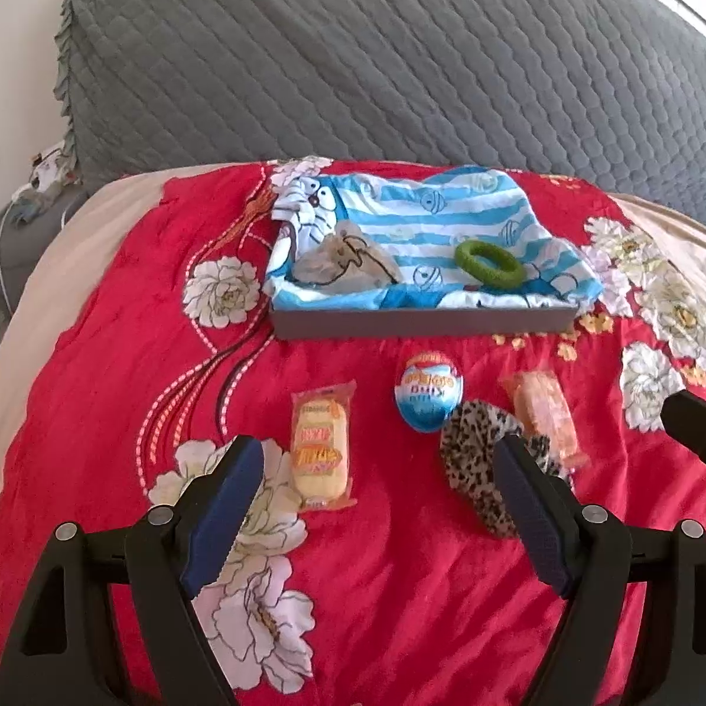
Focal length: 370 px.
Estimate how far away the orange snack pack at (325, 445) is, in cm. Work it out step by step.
Real span ≈ 4.0 cm
Endpoints: (291, 446), (348, 445)
Span in pixels = √((348 - 291)² + (446 - 445)²) = 57 px
Distance = focal length × real span / span in pixels = 370 × 4.0 / 57 = 26.0 cm
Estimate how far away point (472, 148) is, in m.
0.632
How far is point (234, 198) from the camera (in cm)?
46.1
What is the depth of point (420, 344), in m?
0.336
